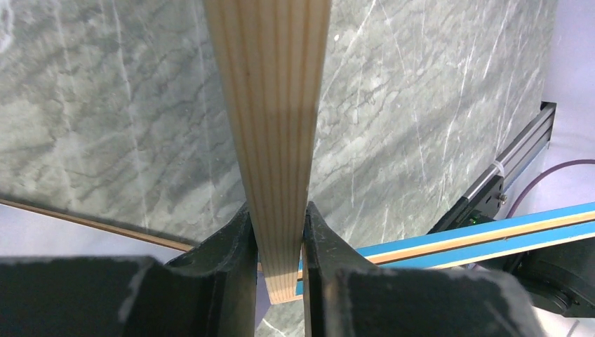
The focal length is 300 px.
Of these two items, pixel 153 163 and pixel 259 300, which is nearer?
pixel 153 163

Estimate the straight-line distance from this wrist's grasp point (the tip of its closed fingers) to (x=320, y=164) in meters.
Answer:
0.07

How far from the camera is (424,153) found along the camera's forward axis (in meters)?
0.30

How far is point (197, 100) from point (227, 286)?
0.11 meters

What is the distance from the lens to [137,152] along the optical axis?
5.60 inches

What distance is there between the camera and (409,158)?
0.28m

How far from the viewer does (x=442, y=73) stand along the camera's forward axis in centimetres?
27.7

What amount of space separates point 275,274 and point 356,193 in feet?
0.45

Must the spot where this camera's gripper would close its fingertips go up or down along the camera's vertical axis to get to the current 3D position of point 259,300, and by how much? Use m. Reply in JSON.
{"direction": "down", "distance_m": 0.076}

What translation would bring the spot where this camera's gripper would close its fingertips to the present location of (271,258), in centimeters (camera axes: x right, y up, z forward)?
(-0.4, -1.7, -3.1)

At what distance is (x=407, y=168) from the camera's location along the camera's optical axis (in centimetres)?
28.8

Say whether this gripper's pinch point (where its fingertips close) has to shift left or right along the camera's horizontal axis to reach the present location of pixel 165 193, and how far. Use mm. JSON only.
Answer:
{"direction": "left", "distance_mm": 62}

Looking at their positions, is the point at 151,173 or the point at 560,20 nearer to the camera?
the point at 151,173

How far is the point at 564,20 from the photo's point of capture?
1.398ft

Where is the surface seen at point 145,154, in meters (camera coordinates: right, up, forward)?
(-0.072, 0.008, 0.145)

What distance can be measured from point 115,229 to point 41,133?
53 millimetres

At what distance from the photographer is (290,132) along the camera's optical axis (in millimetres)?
70

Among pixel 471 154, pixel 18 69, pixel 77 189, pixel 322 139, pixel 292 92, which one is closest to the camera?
pixel 292 92

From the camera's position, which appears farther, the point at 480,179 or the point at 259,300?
the point at 480,179

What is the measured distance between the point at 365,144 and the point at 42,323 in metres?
0.23

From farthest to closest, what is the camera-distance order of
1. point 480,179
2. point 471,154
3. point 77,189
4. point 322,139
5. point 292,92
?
point 480,179 > point 471,154 > point 322,139 > point 77,189 > point 292,92

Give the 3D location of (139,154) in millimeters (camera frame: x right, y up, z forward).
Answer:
(-74, 7, 143)

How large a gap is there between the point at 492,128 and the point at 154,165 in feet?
1.32

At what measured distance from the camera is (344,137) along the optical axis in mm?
224

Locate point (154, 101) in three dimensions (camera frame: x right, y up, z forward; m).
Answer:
(-0.066, 0.032, 0.140)

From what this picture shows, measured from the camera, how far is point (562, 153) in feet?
1.76

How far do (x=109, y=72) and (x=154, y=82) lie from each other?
1.8cm
